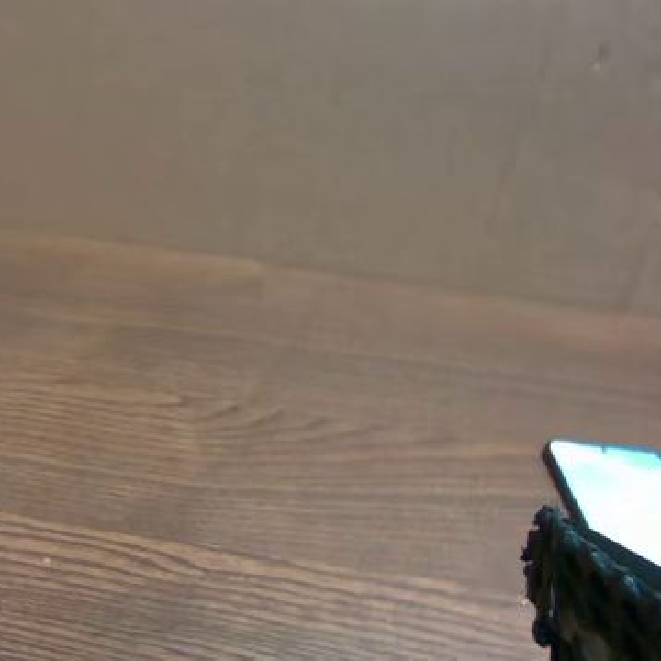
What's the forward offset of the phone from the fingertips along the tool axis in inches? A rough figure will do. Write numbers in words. Eight inches
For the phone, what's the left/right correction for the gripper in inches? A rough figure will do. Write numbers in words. Right: nine inches
